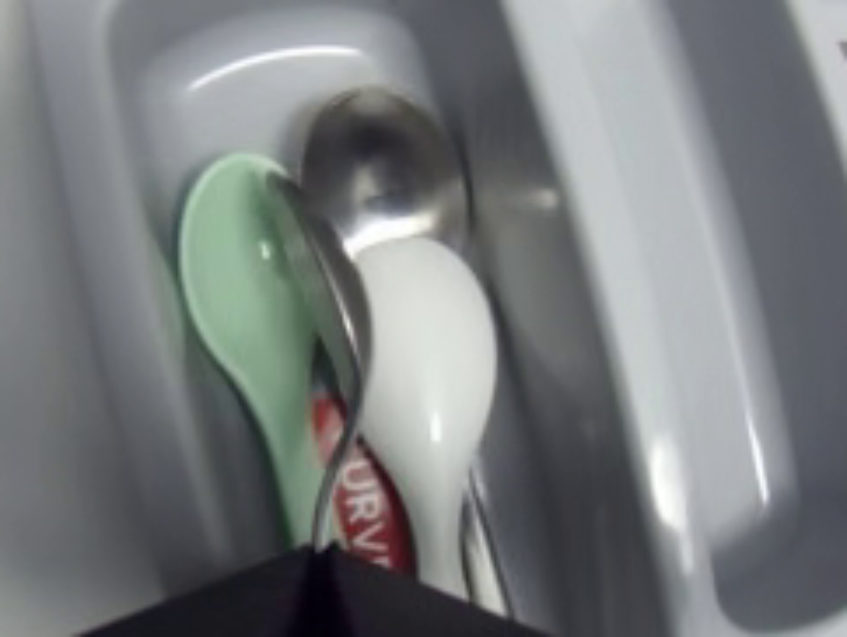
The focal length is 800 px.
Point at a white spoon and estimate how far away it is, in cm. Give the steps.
Location: (425, 400)
Edge pixels: (361, 421), (487, 416)
Span in pixels = √((487 − 361)² + (421 − 416)²) = 126 px
Physical span ≈ 2.0 cm
Distance from the camera = focal length × physical span / span in pixels = 800 × 2.0 / 126 = 12.7 cm
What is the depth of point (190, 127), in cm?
13.3
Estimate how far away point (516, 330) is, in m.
0.13
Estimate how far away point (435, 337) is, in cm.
12.3
